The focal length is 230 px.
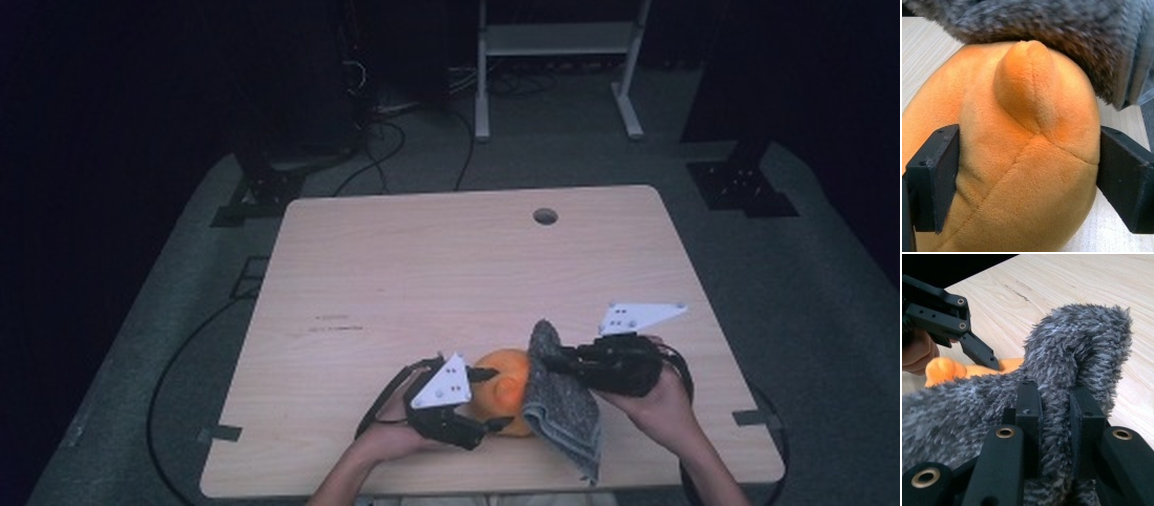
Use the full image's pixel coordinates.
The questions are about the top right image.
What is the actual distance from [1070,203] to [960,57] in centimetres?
7.6

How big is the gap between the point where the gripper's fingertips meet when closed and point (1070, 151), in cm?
3.5

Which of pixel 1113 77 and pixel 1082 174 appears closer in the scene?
pixel 1082 174

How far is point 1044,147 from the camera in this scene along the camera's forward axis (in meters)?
0.082

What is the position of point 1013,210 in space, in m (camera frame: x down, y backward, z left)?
(0.030, -0.080, 0.005)

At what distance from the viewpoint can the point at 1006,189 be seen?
0.265 ft

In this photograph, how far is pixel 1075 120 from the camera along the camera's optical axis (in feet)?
0.272

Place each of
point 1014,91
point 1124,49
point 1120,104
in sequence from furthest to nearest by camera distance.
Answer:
point 1120,104, point 1124,49, point 1014,91

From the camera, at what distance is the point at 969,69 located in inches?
3.67

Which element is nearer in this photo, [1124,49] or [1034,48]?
[1034,48]

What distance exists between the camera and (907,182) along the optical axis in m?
0.062

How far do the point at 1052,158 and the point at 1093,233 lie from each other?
106 mm

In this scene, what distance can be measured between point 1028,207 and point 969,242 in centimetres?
2.5

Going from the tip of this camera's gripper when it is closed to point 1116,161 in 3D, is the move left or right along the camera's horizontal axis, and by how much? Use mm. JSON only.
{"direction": "right", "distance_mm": 32}

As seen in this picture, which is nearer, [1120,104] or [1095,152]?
[1095,152]

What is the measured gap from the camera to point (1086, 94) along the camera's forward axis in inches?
3.41

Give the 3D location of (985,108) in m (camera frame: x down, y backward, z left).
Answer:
(-0.006, -0.084, 0.016)

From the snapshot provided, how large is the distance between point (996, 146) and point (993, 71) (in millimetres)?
29

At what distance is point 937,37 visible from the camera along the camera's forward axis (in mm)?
384

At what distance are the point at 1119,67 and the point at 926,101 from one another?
0.094 m

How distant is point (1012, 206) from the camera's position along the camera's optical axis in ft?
0.263

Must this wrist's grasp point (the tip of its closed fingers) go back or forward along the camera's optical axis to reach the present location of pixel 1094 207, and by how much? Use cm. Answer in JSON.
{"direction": "forward", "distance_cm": 5.9}

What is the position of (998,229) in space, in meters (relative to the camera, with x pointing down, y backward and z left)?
(0.036, -0.079, 0.010)

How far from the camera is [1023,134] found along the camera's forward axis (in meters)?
0.082

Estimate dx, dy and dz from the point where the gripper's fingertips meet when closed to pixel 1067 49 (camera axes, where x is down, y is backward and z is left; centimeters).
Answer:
(-4.7, -0.5, -2.2)

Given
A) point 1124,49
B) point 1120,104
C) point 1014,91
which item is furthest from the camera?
point 1120,104

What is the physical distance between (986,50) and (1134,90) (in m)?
0.082
